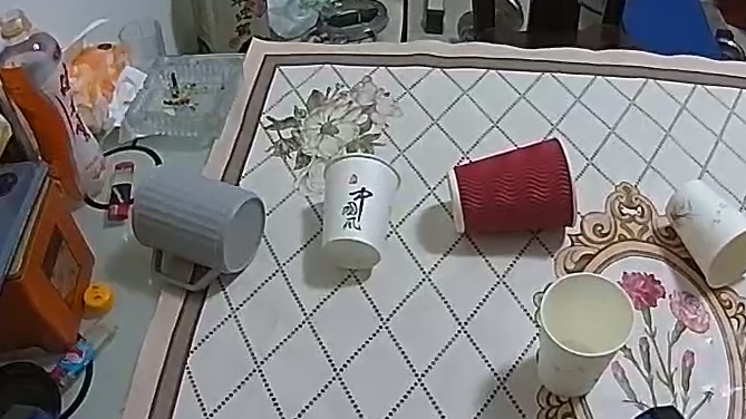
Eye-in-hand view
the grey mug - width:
0.122 m
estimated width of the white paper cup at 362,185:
0.062 m
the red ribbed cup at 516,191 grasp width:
0.072 m
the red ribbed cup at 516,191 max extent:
0.109 m
